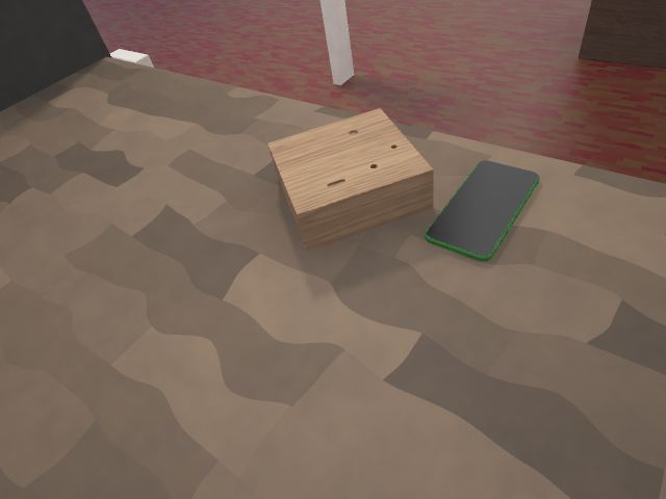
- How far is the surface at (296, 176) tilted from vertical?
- 90°.
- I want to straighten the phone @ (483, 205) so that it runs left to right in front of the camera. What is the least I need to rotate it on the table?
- 54°.
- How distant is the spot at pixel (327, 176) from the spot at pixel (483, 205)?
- 0.178 meters.
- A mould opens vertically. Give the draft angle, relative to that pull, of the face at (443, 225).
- 90°.
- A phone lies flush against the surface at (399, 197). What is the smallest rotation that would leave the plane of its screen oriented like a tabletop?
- 90°.
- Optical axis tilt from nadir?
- 44°.
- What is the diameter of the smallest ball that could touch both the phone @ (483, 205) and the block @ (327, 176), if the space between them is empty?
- 0.013 meters.
